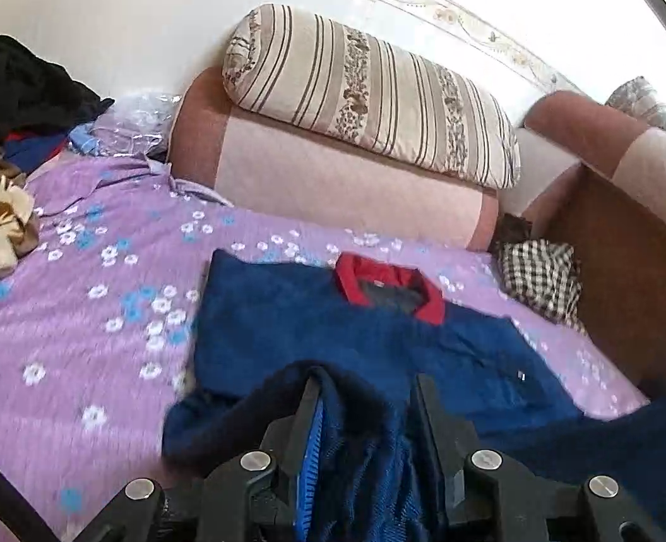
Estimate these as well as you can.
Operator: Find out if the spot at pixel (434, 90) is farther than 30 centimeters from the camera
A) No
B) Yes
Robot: B
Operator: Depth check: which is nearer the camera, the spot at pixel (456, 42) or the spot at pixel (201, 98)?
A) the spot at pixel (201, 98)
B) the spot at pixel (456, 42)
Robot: A
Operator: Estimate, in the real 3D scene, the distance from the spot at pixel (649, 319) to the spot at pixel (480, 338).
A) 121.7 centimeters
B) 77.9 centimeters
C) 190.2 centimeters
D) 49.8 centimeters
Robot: D
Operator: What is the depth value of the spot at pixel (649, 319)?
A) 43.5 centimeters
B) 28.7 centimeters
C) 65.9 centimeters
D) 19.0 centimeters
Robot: C
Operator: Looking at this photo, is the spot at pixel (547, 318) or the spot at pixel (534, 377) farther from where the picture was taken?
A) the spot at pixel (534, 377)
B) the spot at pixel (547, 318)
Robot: B
